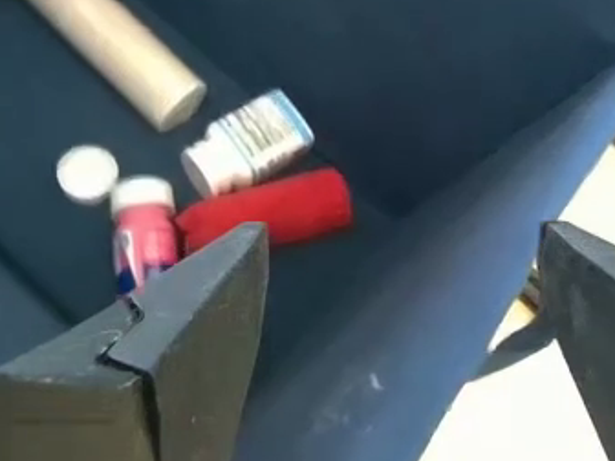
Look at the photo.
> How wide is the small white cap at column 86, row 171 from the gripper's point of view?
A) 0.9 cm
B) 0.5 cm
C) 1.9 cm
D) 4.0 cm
D
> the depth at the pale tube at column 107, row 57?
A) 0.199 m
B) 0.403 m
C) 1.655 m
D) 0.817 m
B
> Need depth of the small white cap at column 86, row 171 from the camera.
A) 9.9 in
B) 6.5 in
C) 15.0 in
C
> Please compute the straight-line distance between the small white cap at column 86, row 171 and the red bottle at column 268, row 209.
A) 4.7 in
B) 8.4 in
A
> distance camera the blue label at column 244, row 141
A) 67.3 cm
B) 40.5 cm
B
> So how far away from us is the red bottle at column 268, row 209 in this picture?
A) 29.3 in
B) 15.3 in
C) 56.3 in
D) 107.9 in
B
